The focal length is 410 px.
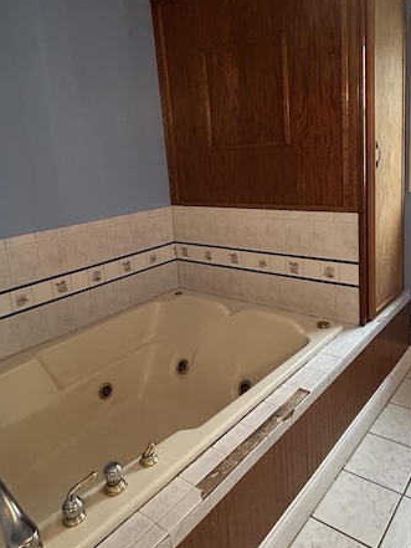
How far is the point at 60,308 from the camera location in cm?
220

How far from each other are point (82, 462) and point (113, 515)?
837 mm

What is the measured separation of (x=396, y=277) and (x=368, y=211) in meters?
0.62

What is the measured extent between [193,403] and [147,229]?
1.04m

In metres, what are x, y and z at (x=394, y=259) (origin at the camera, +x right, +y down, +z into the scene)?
(1.09, -0.10, 2.30)

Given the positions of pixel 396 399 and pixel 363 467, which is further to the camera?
pixel 396 399

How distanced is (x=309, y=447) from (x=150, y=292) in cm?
137

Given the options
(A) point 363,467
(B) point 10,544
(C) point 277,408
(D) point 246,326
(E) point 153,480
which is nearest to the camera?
(B) point 10,544

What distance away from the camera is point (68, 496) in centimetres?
118

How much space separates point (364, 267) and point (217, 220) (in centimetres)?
92

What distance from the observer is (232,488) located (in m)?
1.30

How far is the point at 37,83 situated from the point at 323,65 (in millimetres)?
1359

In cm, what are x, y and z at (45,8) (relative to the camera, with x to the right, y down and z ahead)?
(-75, -127, 190)

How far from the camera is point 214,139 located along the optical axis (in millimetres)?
2361

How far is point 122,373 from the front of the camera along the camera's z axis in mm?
2306

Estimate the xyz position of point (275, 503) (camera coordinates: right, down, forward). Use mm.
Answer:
(252, 785, 1529)

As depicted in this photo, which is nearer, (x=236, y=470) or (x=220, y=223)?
(x=236, y=470)

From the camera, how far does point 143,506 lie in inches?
47.5

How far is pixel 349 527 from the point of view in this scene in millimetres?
1665

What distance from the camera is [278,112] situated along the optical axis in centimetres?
205

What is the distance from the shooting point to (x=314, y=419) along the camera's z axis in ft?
5.48

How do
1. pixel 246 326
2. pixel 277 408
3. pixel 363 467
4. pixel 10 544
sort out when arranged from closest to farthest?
1. pixel 10 544
2. pixel 277 408
3. pixel 363 467
4. pixel 246 326

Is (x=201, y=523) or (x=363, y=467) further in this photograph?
(x=363, y=467)
